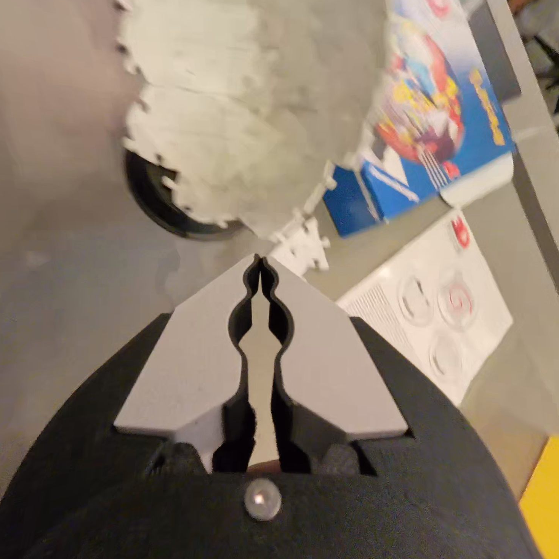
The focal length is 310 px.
### Determine the distance from point (264,346) to point (225,13).
A: 0.127 m B: 0.186 m C: 0.273 m
B

### What's the distance from my viewpoint to point (249,44)?
A: 0.093 m B: 0.169 m
B

### Distance from camera: which is greater, point (264,346) or point (141,58)?
A: point (264,346) B: point (141,58)
A

### Tell me how far into the scene point (149,155) sits, measured from the camera.
A: 0.344 m B: 0.170 m
B

### Looking at this photo, what's the depth of point (85,310)?
A: 0.080 m B: 0.158 m
B

### How much distance lies between point (85,310) and point (149,155), point to point?
A: 0.092 m B: 0.198 m
A

### does point (63,82) sit further than 0.3 m away from the lens
A: No B: Yes
A

### Camera-to-point (225,13) range?
A: 0.155 m B: 0.046 m C: 0.084 m
A

